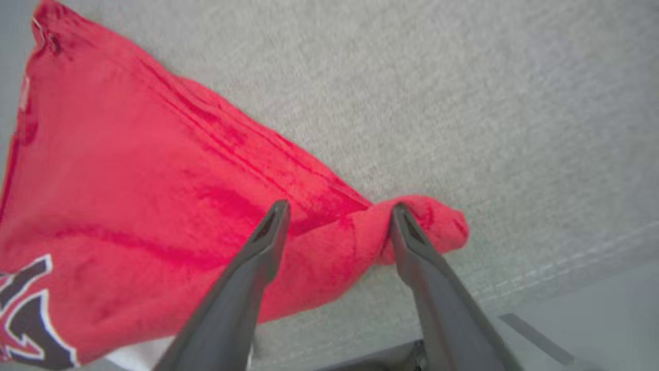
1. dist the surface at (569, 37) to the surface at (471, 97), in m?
around 0.042 m
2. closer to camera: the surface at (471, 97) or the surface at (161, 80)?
the surface at (471, 97)
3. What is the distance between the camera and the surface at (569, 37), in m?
around 0.093 m
